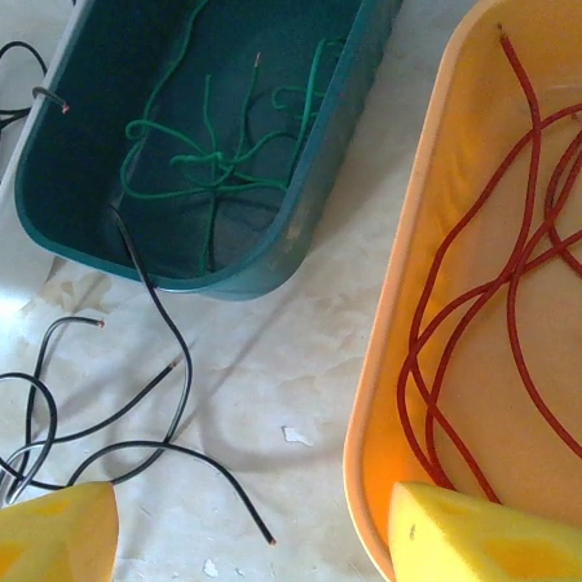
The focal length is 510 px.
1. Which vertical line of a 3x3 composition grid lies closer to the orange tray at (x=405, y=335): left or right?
right
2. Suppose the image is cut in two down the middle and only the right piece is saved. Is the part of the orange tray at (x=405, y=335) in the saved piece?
yes
